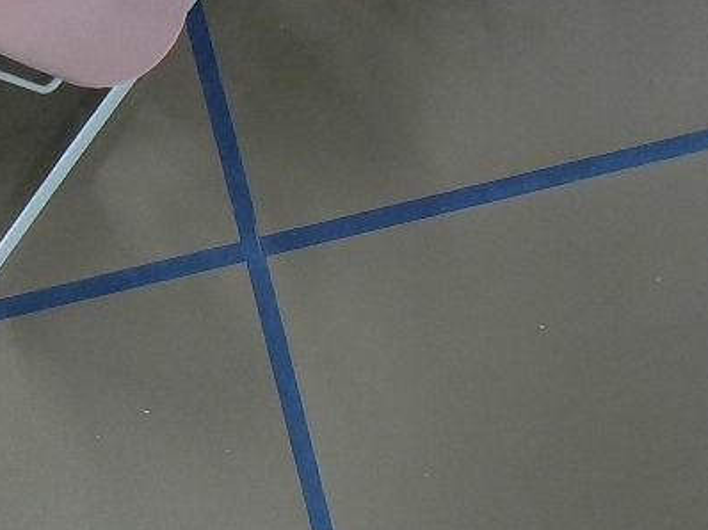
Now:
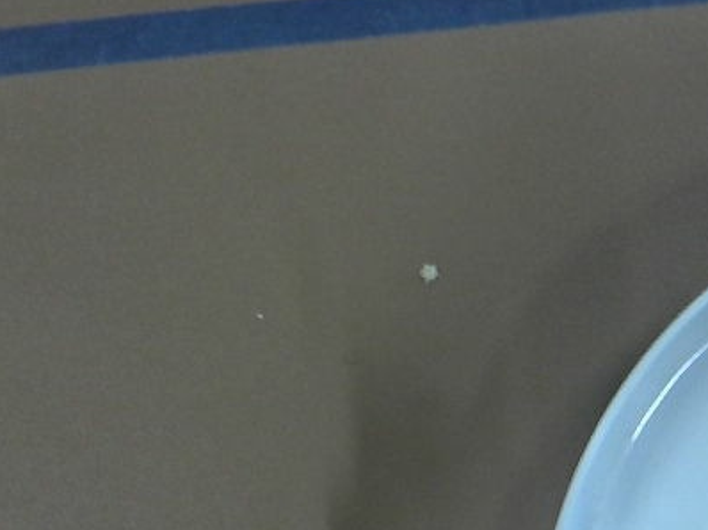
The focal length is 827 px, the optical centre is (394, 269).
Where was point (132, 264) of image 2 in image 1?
[658, 225]
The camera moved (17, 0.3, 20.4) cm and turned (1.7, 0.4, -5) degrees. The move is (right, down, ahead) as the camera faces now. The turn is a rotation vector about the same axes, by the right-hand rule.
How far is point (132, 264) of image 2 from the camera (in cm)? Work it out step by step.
In image 1: (658, 225)
Lens distortion: small
Corrected for the turn = (658, 225) rotated by (-1.7, -0.4, 5) degrees = (653, 272)
Disparity in x = 653 - 132 = 521 px
Pixels from centre = 653 - 394 = 259 px
Depth = (focal length · move right - pixels from centre · move ahead) / disparity = (827 · 17 - 259 · 20.4) / 521 = (14059 - 5283.6) / 521 = 8775.4 / 521 = 16.8 cm
